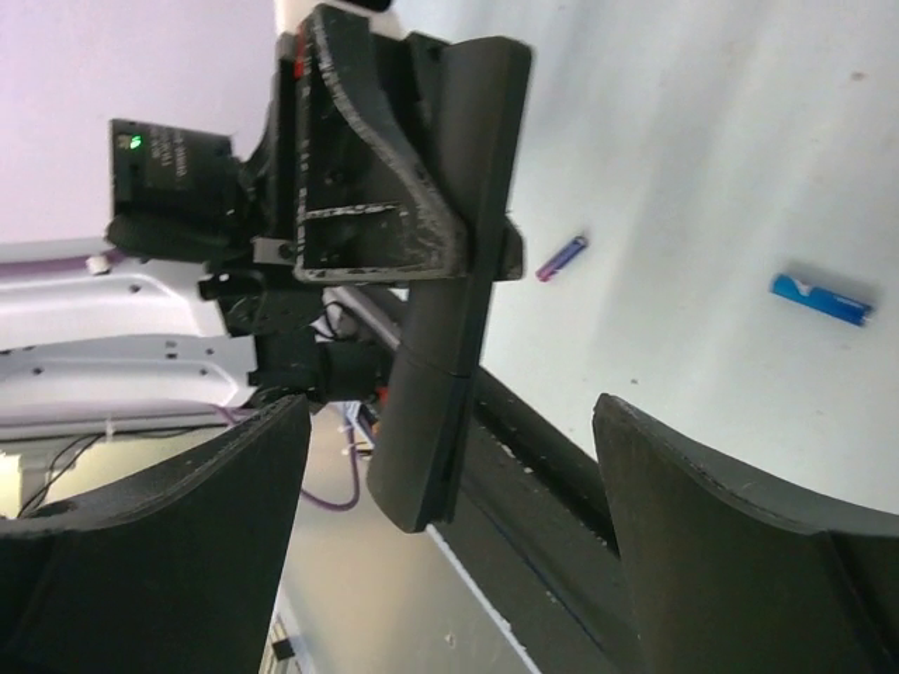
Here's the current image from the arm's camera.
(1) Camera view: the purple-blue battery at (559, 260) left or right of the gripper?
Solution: right
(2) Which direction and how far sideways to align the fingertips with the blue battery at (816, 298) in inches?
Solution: 6.7 right
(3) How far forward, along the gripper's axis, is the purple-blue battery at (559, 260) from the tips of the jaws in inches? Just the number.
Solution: 7.9
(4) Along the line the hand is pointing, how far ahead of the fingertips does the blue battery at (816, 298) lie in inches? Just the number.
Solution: 3.7
